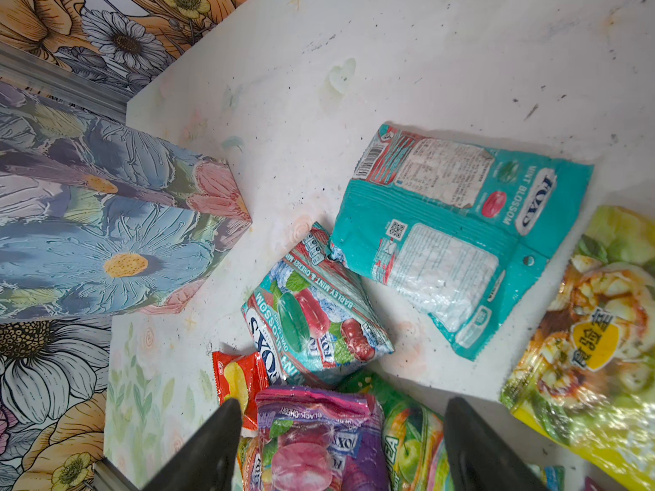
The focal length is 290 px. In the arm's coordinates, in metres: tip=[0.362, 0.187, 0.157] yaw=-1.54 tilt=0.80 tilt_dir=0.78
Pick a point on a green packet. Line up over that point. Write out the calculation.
Green packet: at (412, 426)
Where the gripper would land: (447, 343)
Offset right in the image ≈ -0.026 m
Offset up in the image ≈ -0.056 m
Image right, in the arm's axes = (cos(yaw), sin(yaw)) = (cos(-1.54), sin(-1.54)) = (0.031, -1.000)
Image up, in the arm's axes = (-sin(yaw), cos(yaw)) = (1.000, 0.031)
Move = offset right × image right + offset up × image up = -0.026 × (0.031, -1.000) + (-0.056) × (1.000, 0.031) = (-0.057, 0.024) m
Goal = tip + move = (0.362, 0.187) + (-0.057, 0.024) = (0.305, 0.211) m
Distance to move = √((-0.057)² + 0.024²) = 0.062 m
Already lined up (within 0.02 m)? 0.062 ≥ 0.02, so no
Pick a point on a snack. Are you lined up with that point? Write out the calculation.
Snack: at (458, 217)
Where the gripper would land: (447, 343)
Offset right in the image ≈ 0.010 m
Offset up in the image ≈ 0.078 m
Image right, in the arm's axes = (cos(yaw), sin(yaw)) = (cos(-1.54), sin(-1.54)) = (0.031, -1.000)
Image up, in the arm's axes = (-sin(yaw), cos(yaw)) = (1.000, 0.031)
Move = offset right × image right + offset up × image up = 0.010 × (0.031, -1.000) + 0.078 × (1.000, 0.031) = (0.078, -0.008) m
Goal = tip + move = (0.362, 0.187) + (0.078, -0.008) = (0.440, 0.179) m
Distance to move = √(0.078² + (-0.008)²) = 0.078 m
Lined up (within 0.02 m)? 0.078 ≥ 0.02, so no
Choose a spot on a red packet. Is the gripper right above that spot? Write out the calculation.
Red packet: at (242, 380)
Where the gripper would land: (447, 343)
Offset right in the image ≈ -0.218 m
Offset up in the image ≈ -0.063 m
Image right, in the arm's axes = (cos(yaw), sin(yaw)) = (cos(-1.54), sin(-1.54)) = (0.031, -1.000)
Image up, in the arm's axes = (-sin(yaw), cos(yaw)) = (1.000, 0.031)
Move = offset right × image right + offset up × image up = -0.218 × (0.031, -1.000) + (-0.063) × (1.000, 0.031) = (-0.070, 0.216) m
Goal = tip + move = (0.362, 0.187) + (-0.070, 0.216) = (0.292, 0.403) m
Distance to move = √((-0.070)² + 0.216²) = 0.227 m
Lined up (within 0.02 m)? 0.227 ≥ 0.02, so no
